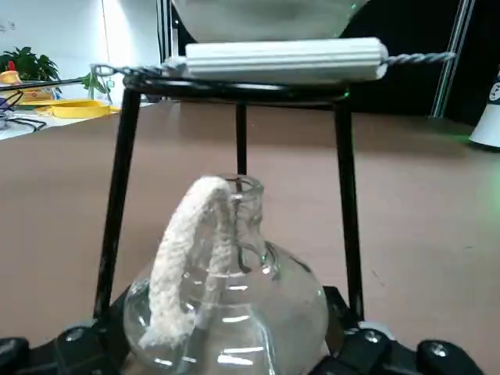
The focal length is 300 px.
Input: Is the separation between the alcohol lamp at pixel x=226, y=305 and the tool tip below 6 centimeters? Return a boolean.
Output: true
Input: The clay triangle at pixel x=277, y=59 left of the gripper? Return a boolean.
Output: false
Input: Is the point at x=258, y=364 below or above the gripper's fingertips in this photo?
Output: The point at x=258, y=364 appears below the gripper's fingertips in the photo.
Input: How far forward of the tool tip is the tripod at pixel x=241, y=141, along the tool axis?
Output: Something like 2.2 inches.
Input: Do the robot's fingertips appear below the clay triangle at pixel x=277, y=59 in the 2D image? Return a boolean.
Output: True.
